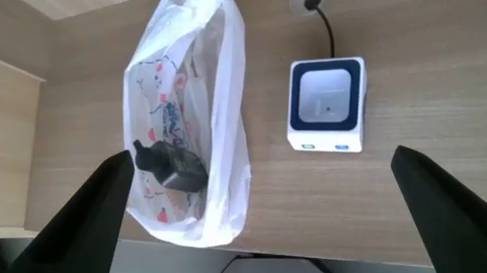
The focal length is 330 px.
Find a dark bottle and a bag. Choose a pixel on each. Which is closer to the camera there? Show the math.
Dark bottle: pixel (175, 166), depth ≈ 45.1 cm
Bag: pixel (184, 73), depth ≈ 53.5 cm
Comparison: 45.1 < 53.5
Closer to the camera: dark bottle
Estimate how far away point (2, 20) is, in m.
0.635
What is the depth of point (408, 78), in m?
0.443
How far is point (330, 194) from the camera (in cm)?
46.2
